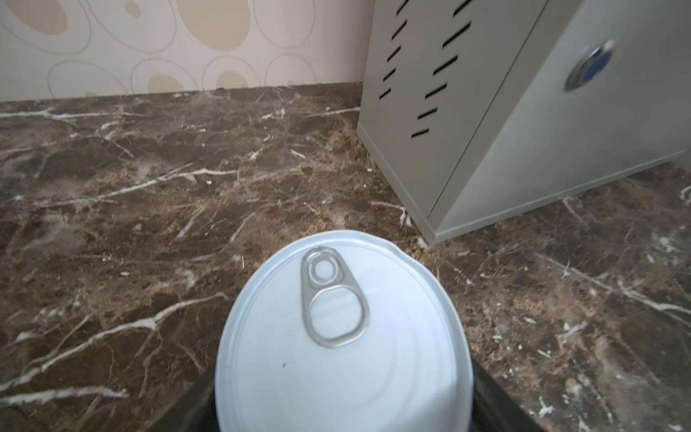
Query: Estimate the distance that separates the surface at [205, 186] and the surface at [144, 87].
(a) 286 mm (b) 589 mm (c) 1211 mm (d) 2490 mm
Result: a
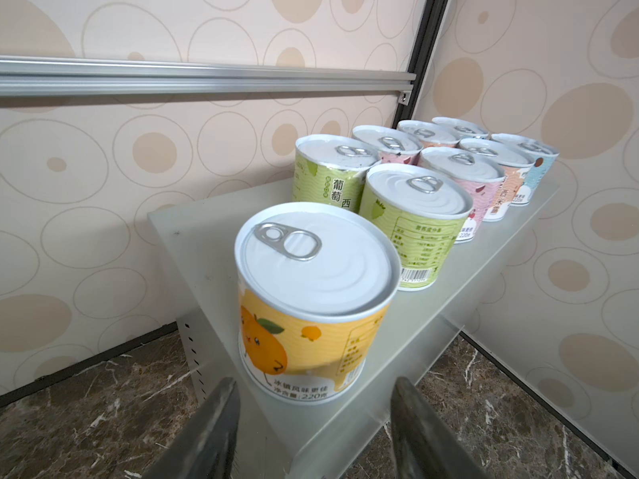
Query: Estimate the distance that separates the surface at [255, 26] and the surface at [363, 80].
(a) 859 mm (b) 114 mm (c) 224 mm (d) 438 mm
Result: c
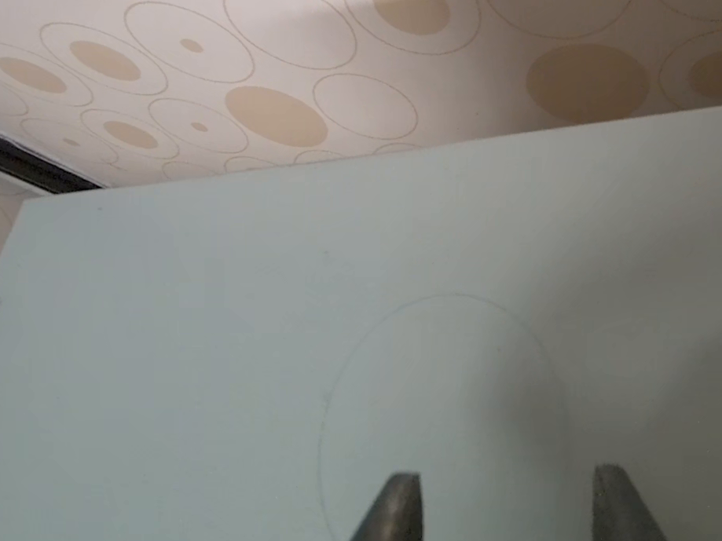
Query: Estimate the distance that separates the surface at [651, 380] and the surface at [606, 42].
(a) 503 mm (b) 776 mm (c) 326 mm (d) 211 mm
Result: c
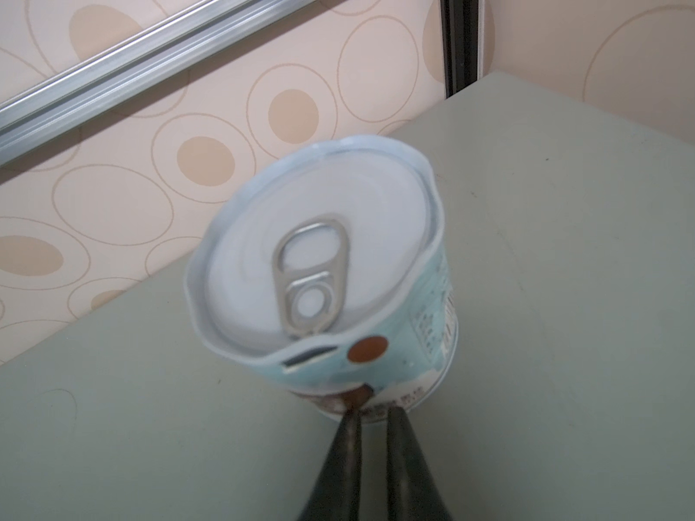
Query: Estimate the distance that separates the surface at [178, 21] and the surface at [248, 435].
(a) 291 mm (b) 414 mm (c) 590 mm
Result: a
